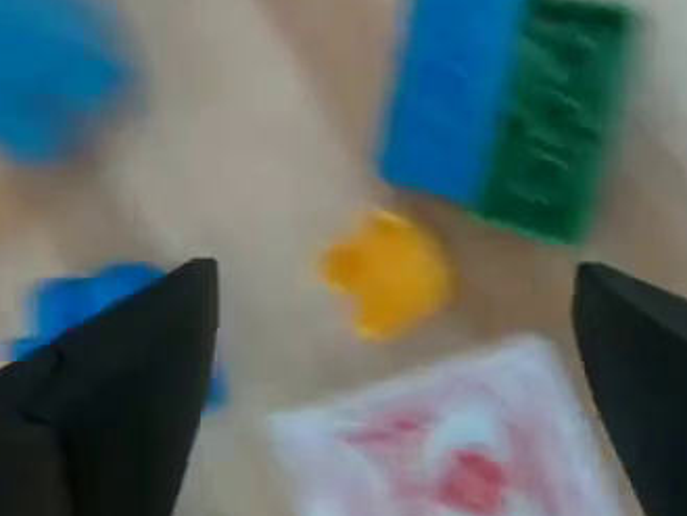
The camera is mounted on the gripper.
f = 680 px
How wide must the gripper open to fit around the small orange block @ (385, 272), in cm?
Just about 3 cm.
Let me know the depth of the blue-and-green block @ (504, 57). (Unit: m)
The depth is 0.19 m.
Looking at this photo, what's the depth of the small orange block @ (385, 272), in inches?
It's roughly 8 in from the lens.
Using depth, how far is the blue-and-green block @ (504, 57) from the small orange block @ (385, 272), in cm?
7 cm
